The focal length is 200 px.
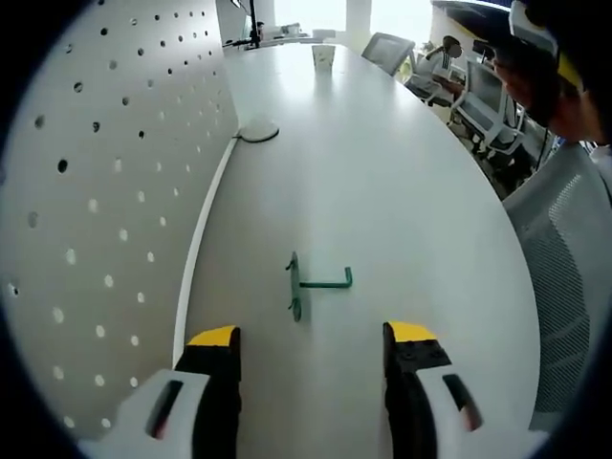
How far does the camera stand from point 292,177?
0.633ft

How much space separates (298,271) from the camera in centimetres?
14.0

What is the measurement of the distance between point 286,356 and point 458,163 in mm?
303

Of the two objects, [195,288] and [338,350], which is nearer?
[338,350]

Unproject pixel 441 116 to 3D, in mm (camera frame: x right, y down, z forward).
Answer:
(1559, -1388, 1713)

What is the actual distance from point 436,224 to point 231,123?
0.26 m

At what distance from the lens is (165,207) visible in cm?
11.1

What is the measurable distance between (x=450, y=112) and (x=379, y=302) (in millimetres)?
2312

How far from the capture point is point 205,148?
16.0cm

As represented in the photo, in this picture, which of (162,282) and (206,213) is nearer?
(162,282)

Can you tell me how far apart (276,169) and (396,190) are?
4.81 inches

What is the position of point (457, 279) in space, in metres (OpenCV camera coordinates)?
(0.123, 0.038, 0.133)

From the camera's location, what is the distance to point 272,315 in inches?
4.97

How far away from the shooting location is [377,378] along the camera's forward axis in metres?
0.10

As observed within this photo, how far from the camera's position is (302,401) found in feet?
0.31

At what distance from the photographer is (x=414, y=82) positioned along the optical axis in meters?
1.34

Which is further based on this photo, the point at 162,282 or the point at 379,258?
the point at 379,258
